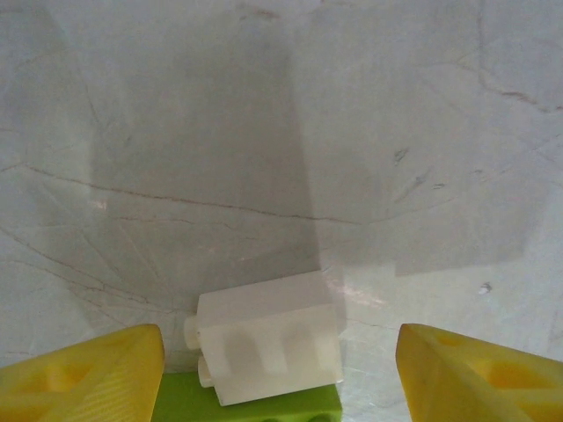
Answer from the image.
**Question:** What vertical offset, in the gripper frame, lies between the small cream-white plastic brick located at (x=268, y=347) and the gripper's approach axis?
**Answer:** Down by 0.3 centimeters.

**Question:** How far do I need to slide sideways to line up with the lime green plastic brick located at (x=256, y=403)?
**Answer:** Left by 0.7 centimeters.

**Question:** vertical offset, wrist-cam image, gripper line to the lime green plastic brick located at (x=256, y=403)
A) up by 2.6 centimeters
B) down by 2.6 centimeters
**Answer:** B

**Question:** From the jaws, how far left or right is the small cream-white plastic brick located at (x=268, y=347)?
**Answer:** Left by 0.3 centimeters.

**Question:** At what distance from the camera does the small cream-white plastic brick located at (x=268, y=347) appear?
A) 9.6 centimeters
B) 4.7 centimeters
**Answer:** A

